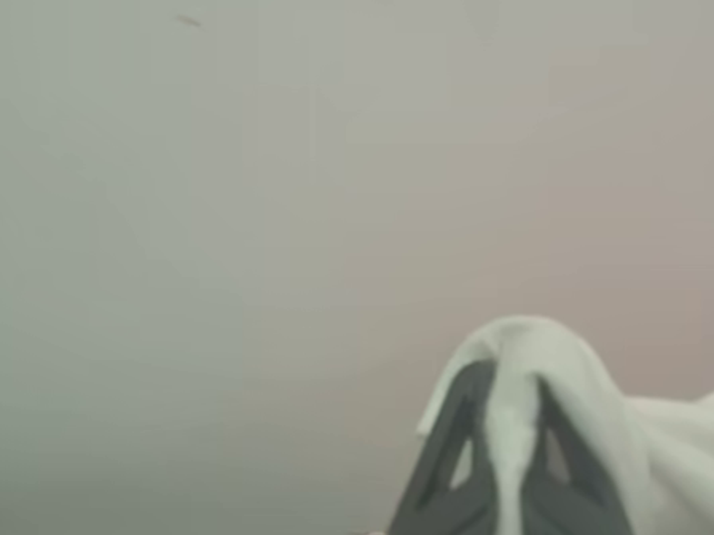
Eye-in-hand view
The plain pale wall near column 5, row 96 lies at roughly 0.40 metres from the camera.
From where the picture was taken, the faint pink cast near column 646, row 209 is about 0.37 metres away.
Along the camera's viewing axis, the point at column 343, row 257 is 0.41 metres out.
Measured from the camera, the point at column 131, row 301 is 0.44 metres away.
